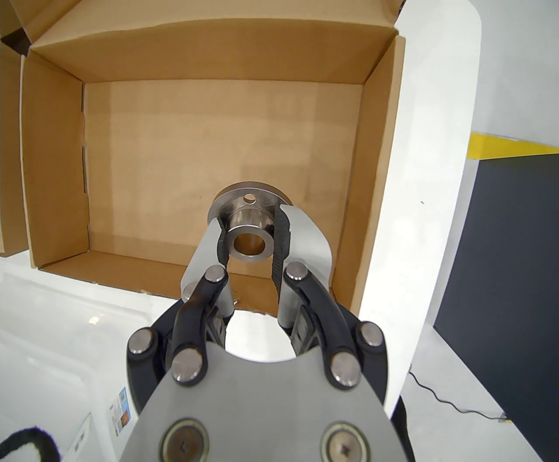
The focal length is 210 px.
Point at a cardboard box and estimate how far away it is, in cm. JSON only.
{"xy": [150, 106], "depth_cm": 22.0}
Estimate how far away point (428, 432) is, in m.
1.01
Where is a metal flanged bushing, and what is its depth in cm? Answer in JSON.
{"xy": [245, 206], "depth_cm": 12.3}
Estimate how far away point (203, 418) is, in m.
0.05
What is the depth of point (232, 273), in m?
0.24
